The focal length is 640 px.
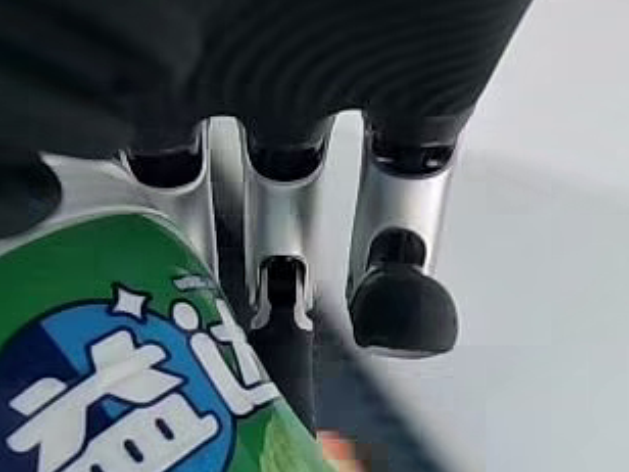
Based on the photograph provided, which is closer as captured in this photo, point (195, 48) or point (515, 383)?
point (195, 48)

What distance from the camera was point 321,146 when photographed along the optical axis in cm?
14.1

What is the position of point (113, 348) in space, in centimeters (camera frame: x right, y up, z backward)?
(-2.5, -1.4, -7.6)

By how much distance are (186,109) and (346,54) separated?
19 mm

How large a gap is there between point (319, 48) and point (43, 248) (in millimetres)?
41

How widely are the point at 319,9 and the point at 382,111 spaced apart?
0.026 meters

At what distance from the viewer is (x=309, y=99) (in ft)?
0.269

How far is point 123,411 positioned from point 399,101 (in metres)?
0.053

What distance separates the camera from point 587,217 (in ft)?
2.017

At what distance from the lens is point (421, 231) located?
144mm

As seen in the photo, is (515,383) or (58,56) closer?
(58,56)

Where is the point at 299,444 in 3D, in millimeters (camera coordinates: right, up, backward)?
(-2, -28, -83)

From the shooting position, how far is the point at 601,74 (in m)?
0.564

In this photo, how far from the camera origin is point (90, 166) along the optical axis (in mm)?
95

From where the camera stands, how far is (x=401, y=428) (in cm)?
60.1

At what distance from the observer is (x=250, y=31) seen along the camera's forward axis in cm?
6.8

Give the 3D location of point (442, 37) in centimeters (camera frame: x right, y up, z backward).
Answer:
(1.3, 2.1, -7.6)

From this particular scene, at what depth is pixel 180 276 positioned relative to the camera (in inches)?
3.47

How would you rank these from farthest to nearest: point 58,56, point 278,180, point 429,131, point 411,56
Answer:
point 278,180 → point 429,131 → point 411,56 → point 58,56

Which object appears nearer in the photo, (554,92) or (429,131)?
(429,131)

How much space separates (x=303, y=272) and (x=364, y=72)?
81mm

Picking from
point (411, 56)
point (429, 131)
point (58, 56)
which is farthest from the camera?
point (429, 131)
